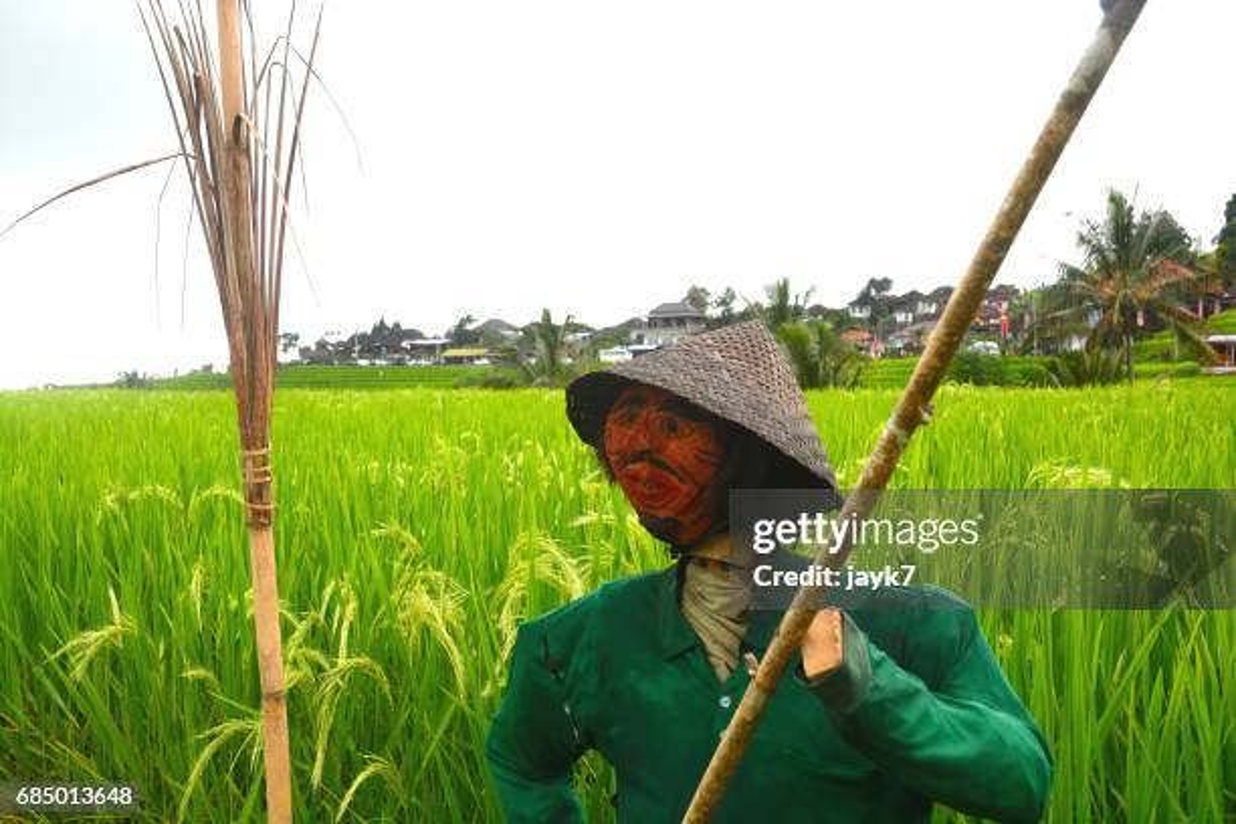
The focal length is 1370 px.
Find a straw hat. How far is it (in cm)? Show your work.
Pixel: (719, 390)
Opposite edges: (576, 378), (810, 417)
Apparent size = √((810 − 576)² + (417 − 378)²) = 237 px
Physical size ≈ 32.6 cm
Distance from the camera = focal length × physical size / apparent size = 1370 × 32.6 / 237 = 188.4 cm
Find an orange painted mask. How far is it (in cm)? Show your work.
Pixel: (665, 461)
Opposite edges: (637, 384), (693, 542)
Apparent size = √((693 − 637)² + (542 − 384)²) = 168 px
Physical size ≈ 23.0 cm
Distance from the camera = focal length × physical size / apparent size = 1370 × 23.0 / 168 = 187.6 cm
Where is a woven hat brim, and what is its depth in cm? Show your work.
Pixel: (612, 384)
Opposite edges: (566, 390), (837, 485)
Apparent size = √((837 − 566)² + (485 − 390)²) = 287 px
Physical size ≈ 41.8 cm
Distance from the camera = focal length × physical size / apparent size = 1370 × 41.8 / 287 = 199.5 cm
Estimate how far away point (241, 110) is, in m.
2.319
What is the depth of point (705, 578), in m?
1.972
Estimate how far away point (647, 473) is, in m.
1.880
